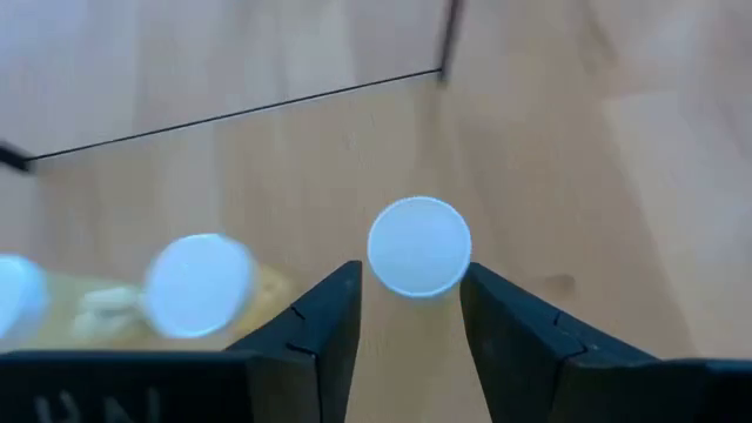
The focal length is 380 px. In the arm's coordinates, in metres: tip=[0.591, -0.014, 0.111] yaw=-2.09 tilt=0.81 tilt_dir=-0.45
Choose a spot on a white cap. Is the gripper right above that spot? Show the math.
White cap: at (418, 235)
Where the gripper would land: (414, 281)
Error right in the picture ≈ 0.002 m
Error up in the picture ≈ 0.007 m
Picture right, in the arm's axes = (cos(yaw), sin(yaw)) = (cos(-2.09), sin(-2.09)) = (-0.496, -0.868)
Picture up, in the arm's axes = (-sin(yaw), cos(yaw)) = (0.868, -0.496)
Move = error right · picture right + error up · picture up = 0.002 · (-0.496, -0.868) + 0.007 · (0.868, -0.496) = (0.005, -0.005) m
Target = tip + move = (0.591, -0.014) + (0.005, -0.005) = (0.596, -0.019) m
Distance to move = √(0.005² + (-0.005)²) = 0.007 m
Lined up (within 0.02 m)? 0.007 < 0.02, so yes
